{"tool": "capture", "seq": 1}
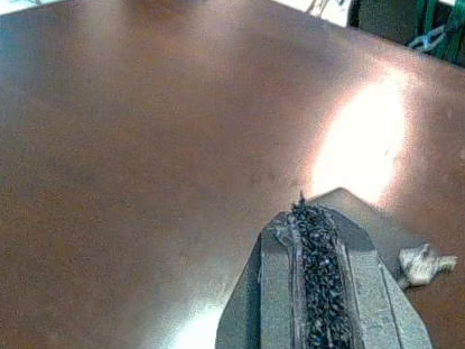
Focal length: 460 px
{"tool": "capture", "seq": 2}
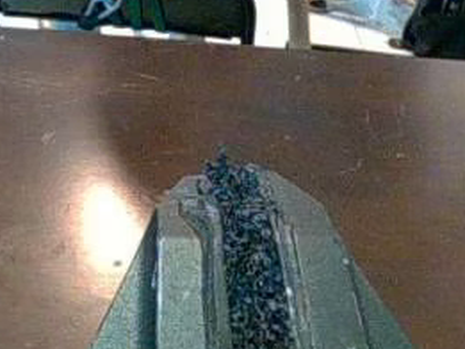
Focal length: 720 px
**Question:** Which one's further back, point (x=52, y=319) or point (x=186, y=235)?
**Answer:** point (x=52, y=319)

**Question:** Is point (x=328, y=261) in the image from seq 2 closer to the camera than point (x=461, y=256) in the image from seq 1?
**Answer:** yes

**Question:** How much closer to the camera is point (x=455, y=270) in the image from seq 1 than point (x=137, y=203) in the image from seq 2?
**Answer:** 8.3 centimetres

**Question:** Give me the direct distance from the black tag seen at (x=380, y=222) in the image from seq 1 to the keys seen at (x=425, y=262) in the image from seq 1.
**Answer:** 5.0 centimetres

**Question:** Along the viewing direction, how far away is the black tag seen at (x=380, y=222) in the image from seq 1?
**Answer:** 38.0 centimetres

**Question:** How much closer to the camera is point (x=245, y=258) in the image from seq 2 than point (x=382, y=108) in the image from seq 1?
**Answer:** 47.2 centimetres

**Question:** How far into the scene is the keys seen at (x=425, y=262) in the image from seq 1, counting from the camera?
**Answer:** 34.8 centimetres

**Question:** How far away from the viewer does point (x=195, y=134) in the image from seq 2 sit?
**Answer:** 51.7 centimetres

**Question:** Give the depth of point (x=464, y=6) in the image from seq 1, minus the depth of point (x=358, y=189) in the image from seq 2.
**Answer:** 43.4 centimetres

